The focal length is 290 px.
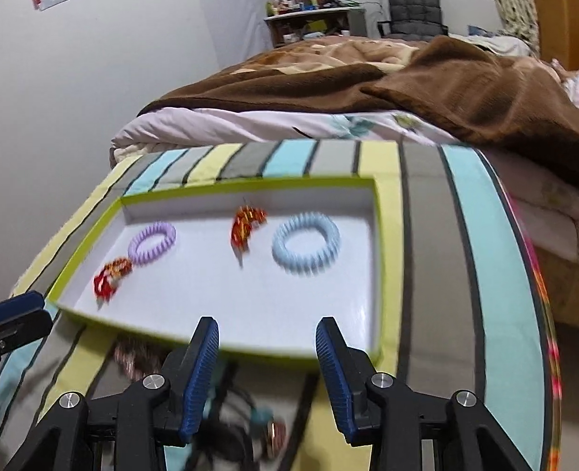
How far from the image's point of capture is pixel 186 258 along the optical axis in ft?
0.798

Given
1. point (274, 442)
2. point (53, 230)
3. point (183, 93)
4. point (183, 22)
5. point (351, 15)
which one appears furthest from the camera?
point (351, 15)

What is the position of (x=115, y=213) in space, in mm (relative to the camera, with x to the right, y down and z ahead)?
(-198, -28, 290)

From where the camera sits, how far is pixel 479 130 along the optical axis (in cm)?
38.2

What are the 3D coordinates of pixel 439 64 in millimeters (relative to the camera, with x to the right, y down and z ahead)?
(349, -392, 517)

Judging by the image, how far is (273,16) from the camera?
191.2 cm

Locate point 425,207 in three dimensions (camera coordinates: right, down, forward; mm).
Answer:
(123, -27, 242)

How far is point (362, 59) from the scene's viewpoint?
904 millimetres

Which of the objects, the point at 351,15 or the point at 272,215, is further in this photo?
the point at 351,15

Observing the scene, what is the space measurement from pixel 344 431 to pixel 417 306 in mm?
131

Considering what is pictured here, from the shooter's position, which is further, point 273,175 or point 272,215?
point 273,175

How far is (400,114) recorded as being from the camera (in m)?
0.467

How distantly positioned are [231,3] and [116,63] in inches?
41.90

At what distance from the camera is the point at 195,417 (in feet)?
0.222

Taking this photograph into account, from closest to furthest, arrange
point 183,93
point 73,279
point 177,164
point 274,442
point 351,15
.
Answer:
point 274,442 → point 73,279 → point 177,164 → point 183,93 → point 351,15

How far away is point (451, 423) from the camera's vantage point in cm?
5.9

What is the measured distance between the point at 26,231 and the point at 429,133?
4.746 ft

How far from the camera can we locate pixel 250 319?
190 millimetres

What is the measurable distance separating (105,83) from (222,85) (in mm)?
833

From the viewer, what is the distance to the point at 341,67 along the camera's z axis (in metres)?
0.649

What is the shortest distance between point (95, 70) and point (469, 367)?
1.573 metres

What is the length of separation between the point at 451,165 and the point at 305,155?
0.170m
